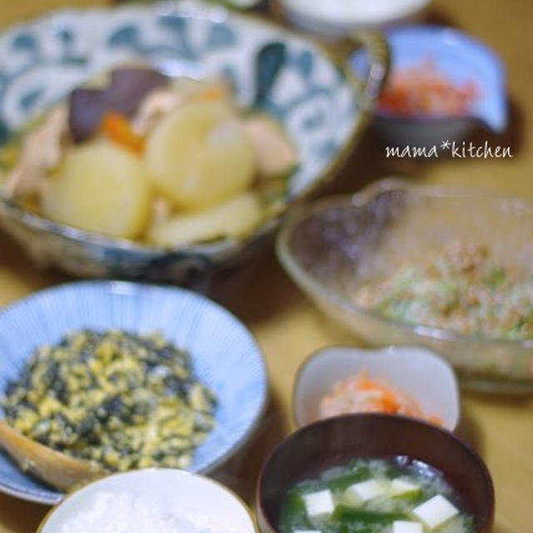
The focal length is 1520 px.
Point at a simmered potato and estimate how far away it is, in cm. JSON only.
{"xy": [200, 156], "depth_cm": 90.5}
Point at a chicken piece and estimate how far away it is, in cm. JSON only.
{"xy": [39, 154], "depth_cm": 91.1}
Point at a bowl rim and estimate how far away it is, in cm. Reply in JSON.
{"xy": [151, 470], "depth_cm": 71.3}
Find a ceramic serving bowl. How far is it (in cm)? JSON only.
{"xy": [382, 368], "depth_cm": 81.5}
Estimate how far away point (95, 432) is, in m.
0.770
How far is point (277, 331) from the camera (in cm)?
88.4
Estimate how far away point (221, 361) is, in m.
0.825
